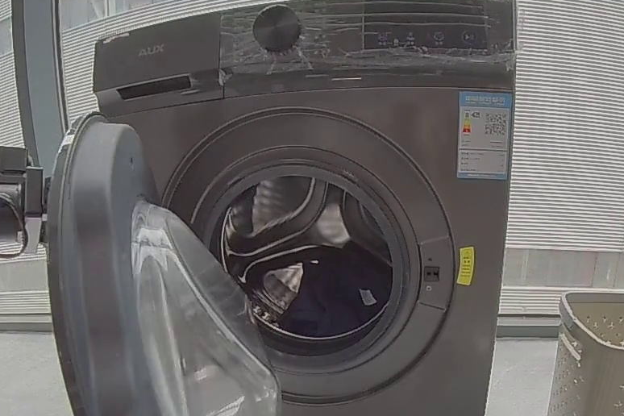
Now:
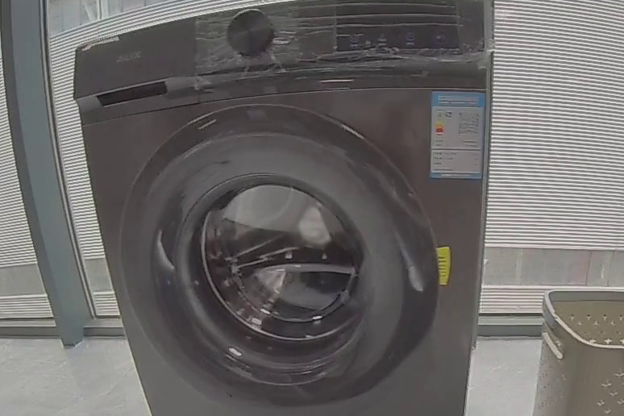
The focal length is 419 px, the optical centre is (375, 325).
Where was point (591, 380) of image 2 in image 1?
[609, 381]
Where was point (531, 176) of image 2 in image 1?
[537, 177]
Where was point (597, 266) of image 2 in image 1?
[609, 268]
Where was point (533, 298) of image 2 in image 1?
[541, 300]
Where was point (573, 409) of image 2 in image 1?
[590, 411]
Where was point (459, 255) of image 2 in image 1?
[482, 256]
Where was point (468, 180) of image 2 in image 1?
[494, 181]
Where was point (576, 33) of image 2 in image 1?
[592, 35]
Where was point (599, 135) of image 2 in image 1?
[613, 138]
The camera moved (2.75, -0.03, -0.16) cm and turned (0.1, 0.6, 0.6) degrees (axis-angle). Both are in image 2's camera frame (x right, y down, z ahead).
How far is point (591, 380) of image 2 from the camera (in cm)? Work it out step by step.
Match in image 1: (609, 381)
Lens distortion: too large to triangulate
Estimated depth: about 65.7 cm
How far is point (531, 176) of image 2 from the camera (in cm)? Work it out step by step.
Match in image 1: (537, 177)
Lens distortion: too large to triangulate
Estimated depth: about 120.9 cm
